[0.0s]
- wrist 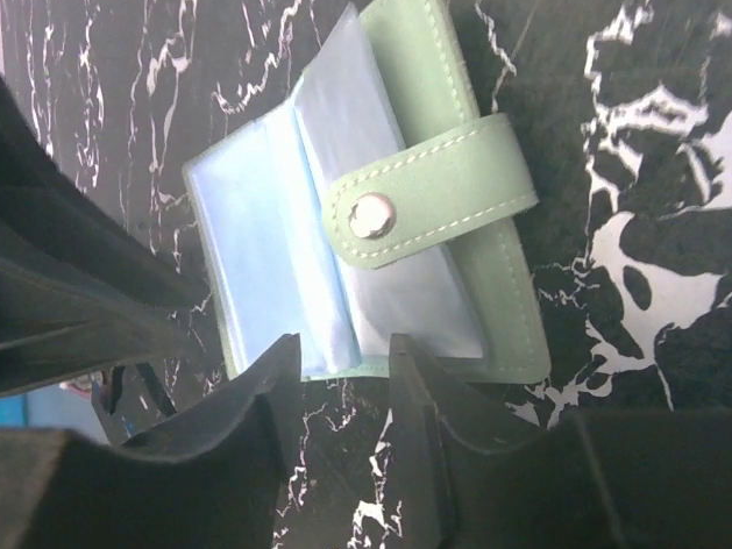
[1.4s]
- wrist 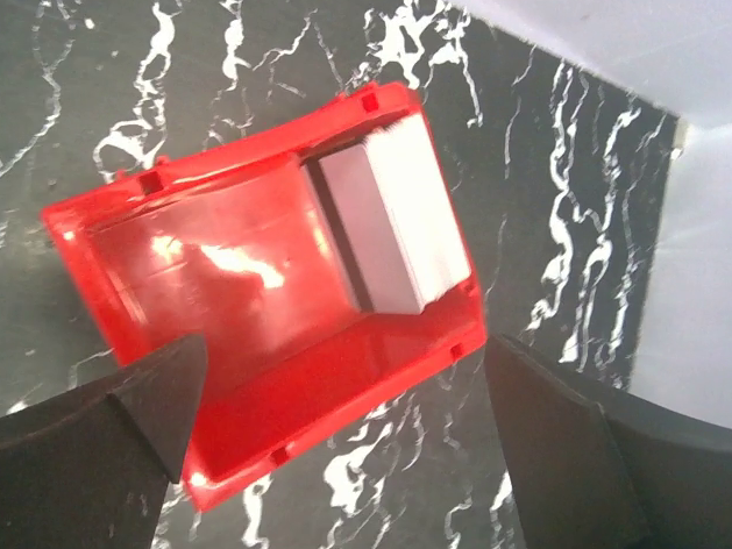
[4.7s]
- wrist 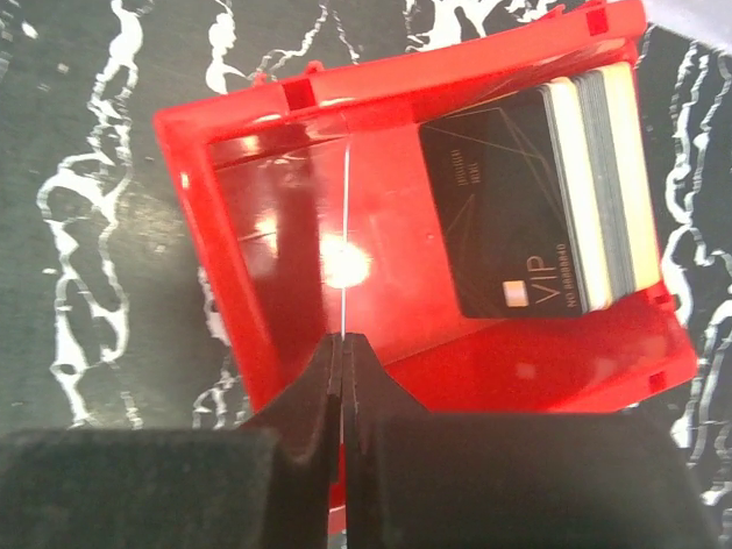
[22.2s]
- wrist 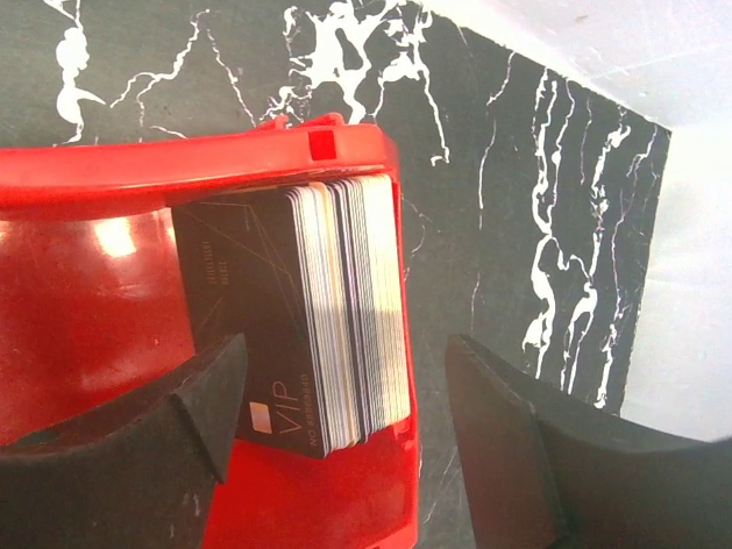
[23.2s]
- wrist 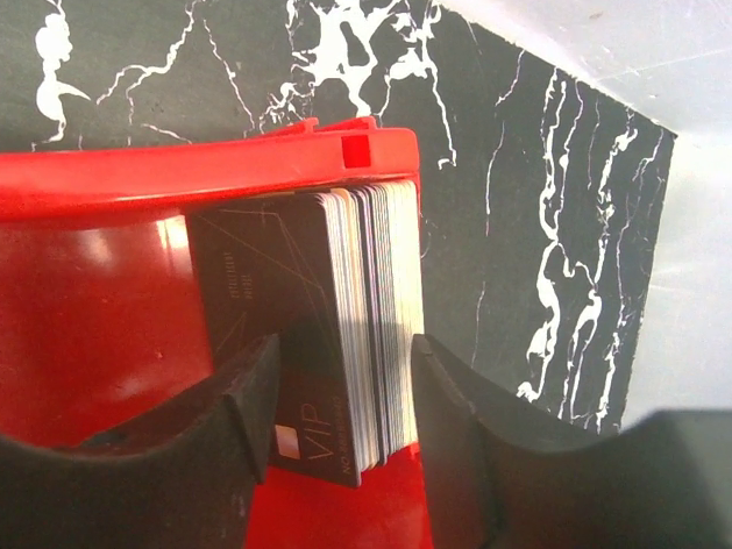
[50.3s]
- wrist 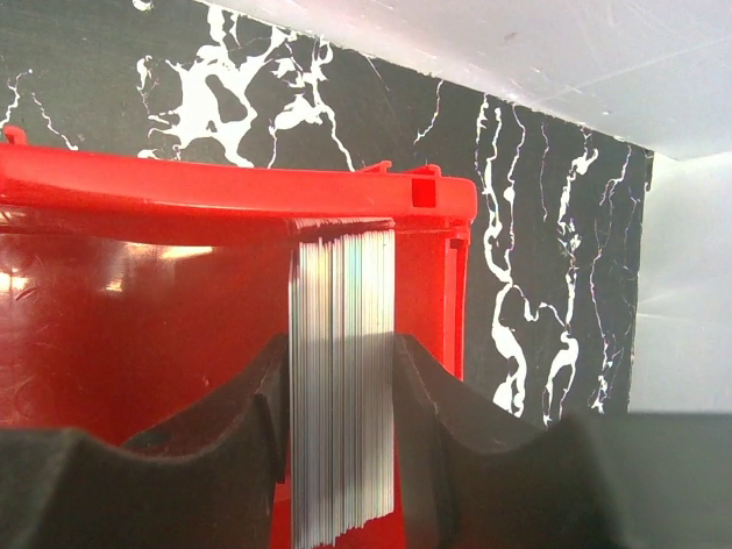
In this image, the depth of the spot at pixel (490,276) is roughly 24.0 cm.
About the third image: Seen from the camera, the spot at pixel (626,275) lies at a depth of 16.7 cm.
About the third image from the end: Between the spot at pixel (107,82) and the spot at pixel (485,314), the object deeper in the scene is the spot at pixel (485,314).
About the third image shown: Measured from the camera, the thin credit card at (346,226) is 20.7 cm away.
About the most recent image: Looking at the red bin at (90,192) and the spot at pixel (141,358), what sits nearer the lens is the red bin at (90,192).
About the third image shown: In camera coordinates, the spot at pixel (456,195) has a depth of 20.0 cm.
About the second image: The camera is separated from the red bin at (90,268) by 15.9 cm.
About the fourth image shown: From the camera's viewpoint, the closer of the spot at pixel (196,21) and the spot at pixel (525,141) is the spot at pixel (196,21).
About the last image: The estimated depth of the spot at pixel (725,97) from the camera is 23.5 cm.
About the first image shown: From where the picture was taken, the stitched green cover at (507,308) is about 13.1 cm away.
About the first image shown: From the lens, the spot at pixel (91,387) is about 46.9 cm away.
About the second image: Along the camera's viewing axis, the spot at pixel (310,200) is 27.1 cm out.
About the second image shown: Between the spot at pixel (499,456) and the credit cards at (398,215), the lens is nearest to the credit cards at (398,215).
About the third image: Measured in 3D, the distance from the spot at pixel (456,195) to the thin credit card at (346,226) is 4.6 cm.
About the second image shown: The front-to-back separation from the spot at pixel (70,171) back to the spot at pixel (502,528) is 13.3 cm.
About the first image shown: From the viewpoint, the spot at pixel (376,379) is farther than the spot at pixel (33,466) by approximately 14.9 cm.
